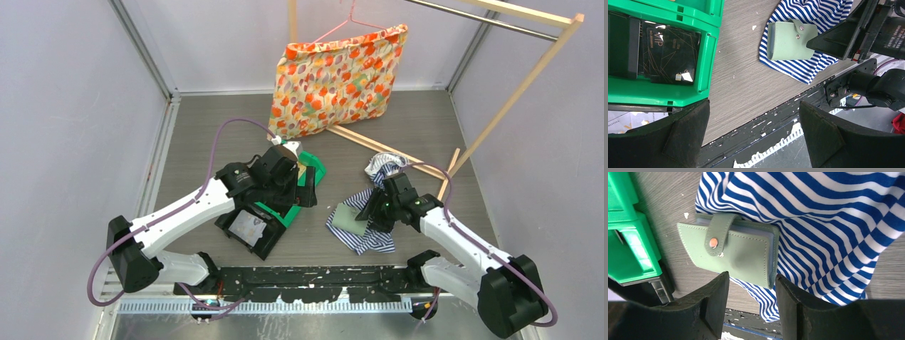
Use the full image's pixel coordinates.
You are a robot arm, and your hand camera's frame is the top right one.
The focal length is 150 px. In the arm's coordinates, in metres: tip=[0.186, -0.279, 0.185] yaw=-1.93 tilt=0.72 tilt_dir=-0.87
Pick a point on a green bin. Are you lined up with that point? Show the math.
Green bin: at (709, 52)
Going straight down, the gripper lands at: (721, 74)
Offset right in the image ≈ -0.025 m
Offset up in the image ≈ 0.044 m
Image right, in the arm's axes = (cos(yaw), sin(yaw)) = (cos(-1.93), sin(-1.93)) = (-0.352, -0.936)
Image up, in the arm's axes = (-sin(yaw), cos(yaw)) = (0.936, -0.352)
Move = offset right · image right + offset up · image up = -0.025 · (-0.352, -0.936) + 0.044 · (0.936, -0.352) = (0.050, 0.008) m
New position = tip + move = (0.186, -0.279) + (0.050, 0.008) = (0.236, -0.271) m
Length of the move = √(0.050² + 0.008²) = 0.051 m
Lined up (within 0.02 m)? 0.051 ≥ 0.02, so no
